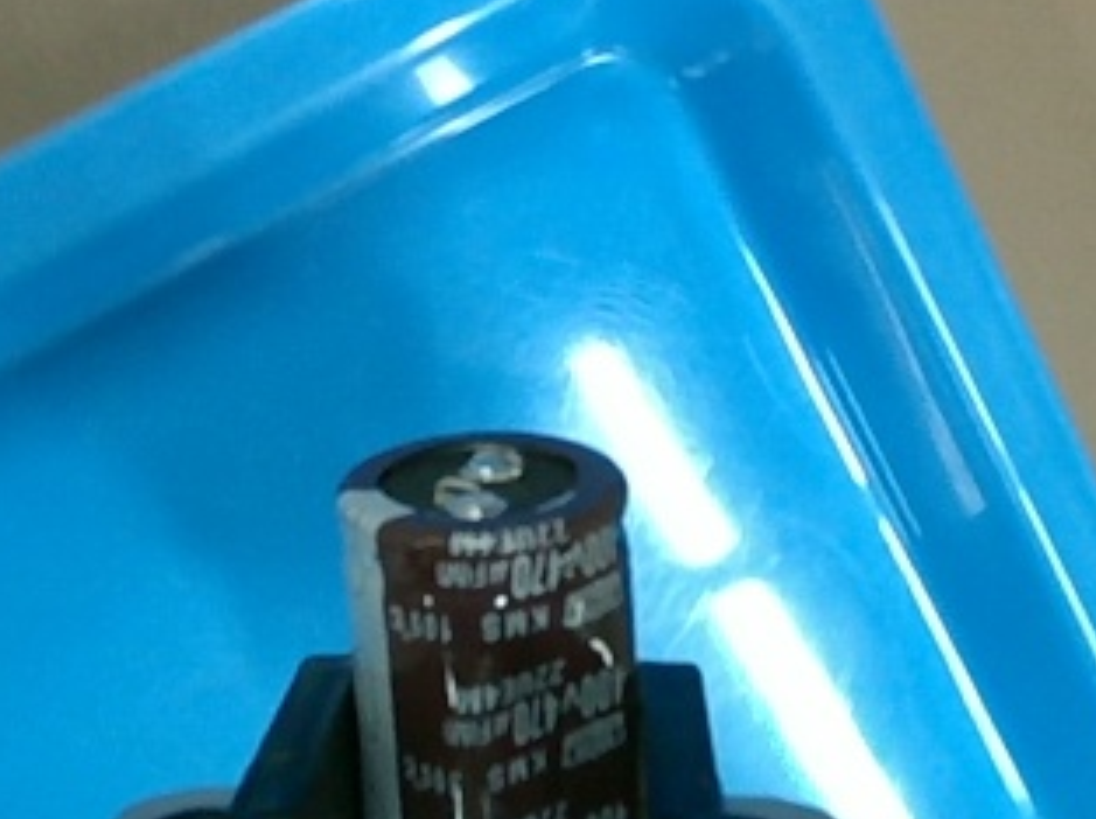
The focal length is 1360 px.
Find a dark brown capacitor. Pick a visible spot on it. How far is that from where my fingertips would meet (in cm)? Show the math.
Where the fingertips would meet: pixel (496, 787), depth ≈ 16.4 cm
Dark brown capacitor: pixel (491, 722), depth ≈ 13.0 cm
Ahead = object depth − fingertip depth = 13.0 − 16.4 = -3.4 cm
Right of the fingertips ≈ 0.2 cm
Down from the fingertips ≈ -1.9 cm
Total distance = √(ahead² + right² + down²) = √((-3.4)² + 0.2² + (-1.9)²) = 3.9 cm
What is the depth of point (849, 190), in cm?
19.2
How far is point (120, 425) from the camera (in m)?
0.203
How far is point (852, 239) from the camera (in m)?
0.197
